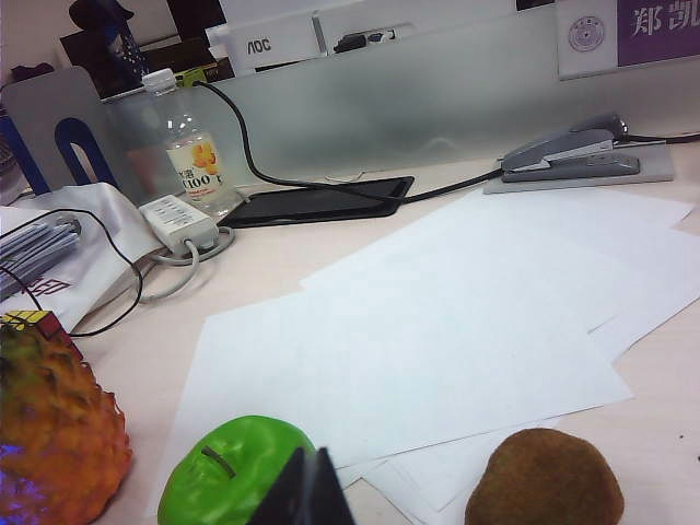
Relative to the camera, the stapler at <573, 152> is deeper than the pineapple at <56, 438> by 251 millimeters.
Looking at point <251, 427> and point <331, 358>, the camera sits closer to point <251, 427>.
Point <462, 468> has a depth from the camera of 274 millimeters.
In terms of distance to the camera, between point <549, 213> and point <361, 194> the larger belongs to point <361, 194>.
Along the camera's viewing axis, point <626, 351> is 315 millimeters out.
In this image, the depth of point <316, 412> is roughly 339 millimeters.
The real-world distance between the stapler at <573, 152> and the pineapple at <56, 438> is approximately 510 millimeters.
